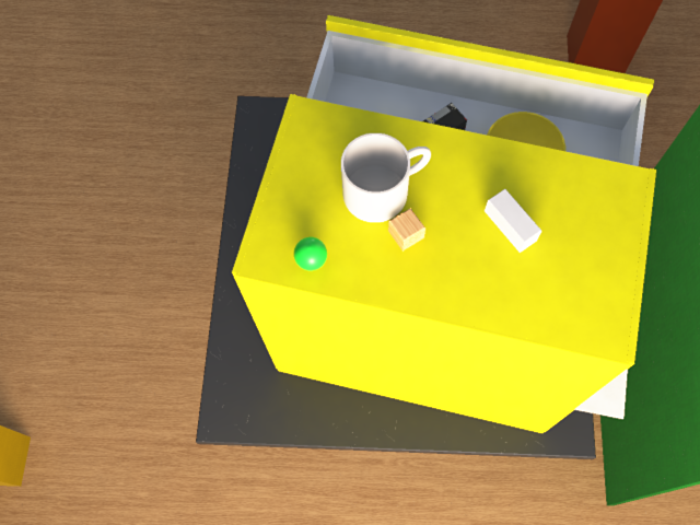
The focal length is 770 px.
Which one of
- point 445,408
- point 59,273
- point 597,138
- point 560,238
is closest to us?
point 560,238

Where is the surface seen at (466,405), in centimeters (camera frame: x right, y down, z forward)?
(20.6, 25.2, 135.5)

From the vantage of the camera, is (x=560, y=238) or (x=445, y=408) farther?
(x=445, y=408)

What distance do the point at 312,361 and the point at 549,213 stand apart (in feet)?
1.688

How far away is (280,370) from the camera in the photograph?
1461 mm

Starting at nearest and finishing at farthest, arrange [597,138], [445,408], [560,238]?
[560,238], [597,138], [445,408]

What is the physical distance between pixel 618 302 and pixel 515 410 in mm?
396

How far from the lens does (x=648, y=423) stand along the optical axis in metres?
1.898

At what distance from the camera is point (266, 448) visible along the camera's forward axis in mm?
2296

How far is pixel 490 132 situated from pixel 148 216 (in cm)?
167.0

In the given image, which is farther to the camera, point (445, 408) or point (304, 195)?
point (445, 408)

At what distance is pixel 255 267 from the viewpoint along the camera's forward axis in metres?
0.997

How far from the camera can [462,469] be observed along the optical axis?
7.412ft

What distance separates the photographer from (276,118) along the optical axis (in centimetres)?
168.0

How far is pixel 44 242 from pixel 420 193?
1882mm

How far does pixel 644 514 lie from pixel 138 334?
1.615m

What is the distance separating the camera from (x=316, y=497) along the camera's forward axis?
2241 mm

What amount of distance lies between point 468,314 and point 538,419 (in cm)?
44.7

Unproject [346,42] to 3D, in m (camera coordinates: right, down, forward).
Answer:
(-0.006, -0.336, 1.174)

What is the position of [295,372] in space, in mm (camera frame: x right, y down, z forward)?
(-101, 206, 1446)

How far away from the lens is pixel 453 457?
2273 mm

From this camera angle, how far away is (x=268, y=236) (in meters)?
1.012

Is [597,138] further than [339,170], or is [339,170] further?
[597,138]
